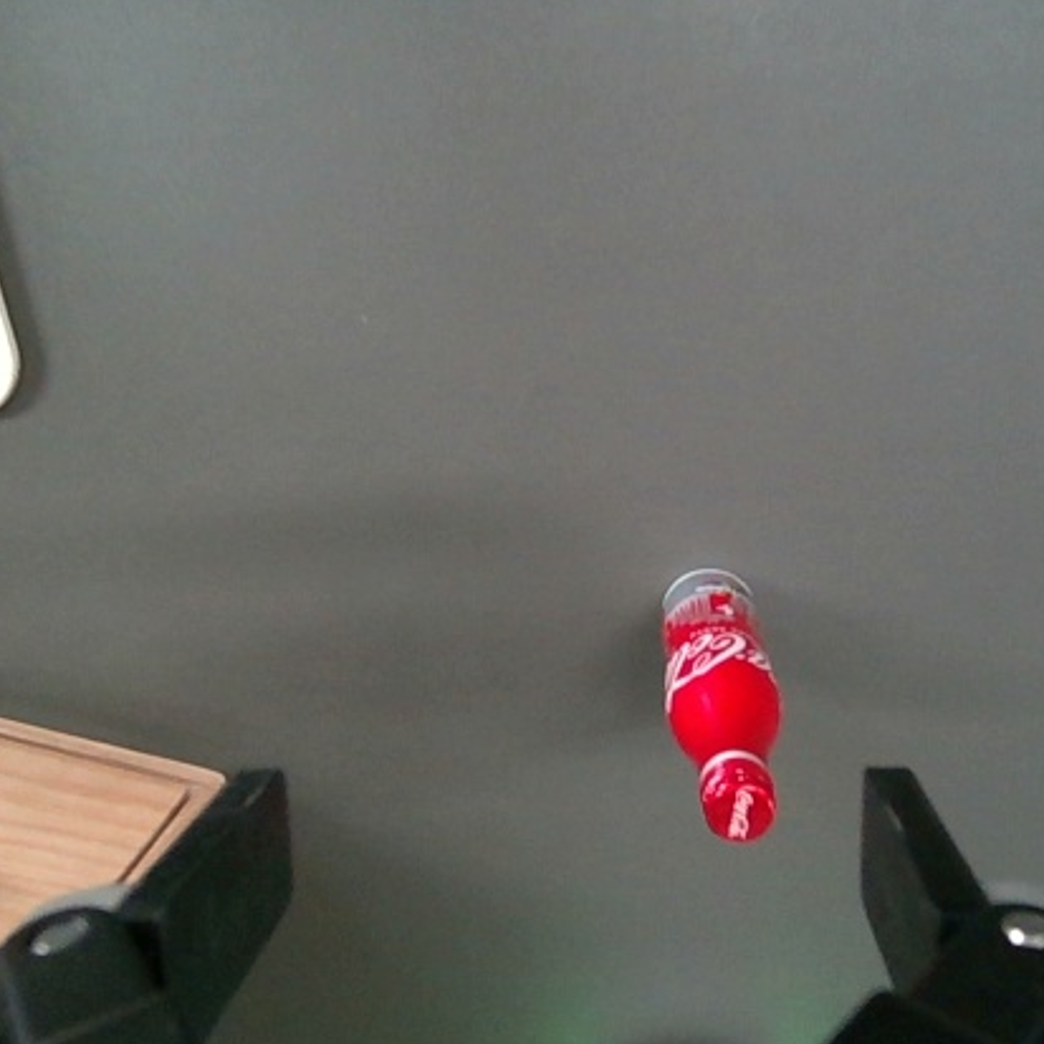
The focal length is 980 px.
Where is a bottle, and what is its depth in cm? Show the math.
Position in the image: (721, 704)
Endpoints: (665, 708), (781, 704)
Span in the image = √((781 − 665)² + (708 − 704)²) = 116 px
Physical span ≈ 5.1 cm
Distance = focal length × physical span / span in the image = 980 × 5.1 / 116 = 43.1 cm
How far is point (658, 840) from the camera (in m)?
0.580
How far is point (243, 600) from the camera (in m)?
0.540
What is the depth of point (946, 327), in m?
0.508
